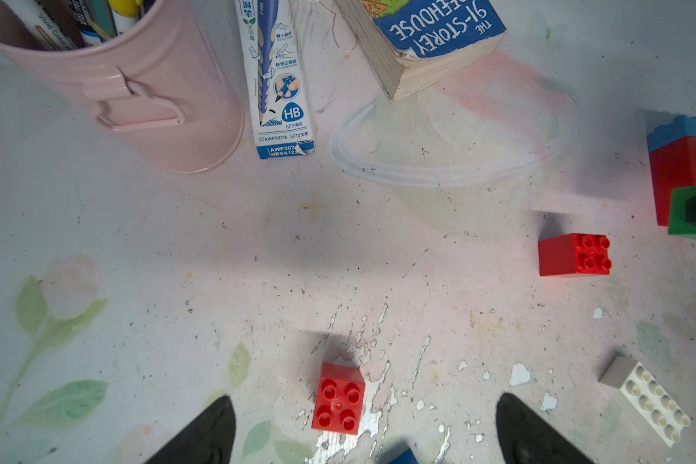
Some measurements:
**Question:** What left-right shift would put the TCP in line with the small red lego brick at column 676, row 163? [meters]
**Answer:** For the fingers to line up with the small red lego brick at column 676, row 163, the hand should shift 0.311 metres right.

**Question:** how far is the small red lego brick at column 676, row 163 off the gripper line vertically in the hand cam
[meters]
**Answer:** In the gripper frame, the vertical correction needed to align with the small red lego brick at column 676, row 163 is 0.038 metres up.

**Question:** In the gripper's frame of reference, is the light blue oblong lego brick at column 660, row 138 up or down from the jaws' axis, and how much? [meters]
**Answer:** The TCP, moving up or down in the gripper's frame to center on the light blue oblong lego brick at column 660, row 138, needs to go 0.057 metres up.

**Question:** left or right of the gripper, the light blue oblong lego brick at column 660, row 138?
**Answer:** The light blue oblong lego brick at column 660, row 138 lies to the gripper's right.

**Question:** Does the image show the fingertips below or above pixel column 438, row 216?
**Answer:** In the image, the fingertips are below pixel column 438, row 216.

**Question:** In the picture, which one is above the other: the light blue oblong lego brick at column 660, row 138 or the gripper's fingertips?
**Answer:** In the picture, the light blue oblong lego brick at column 660, row 138 is above the gripper's fingertips.

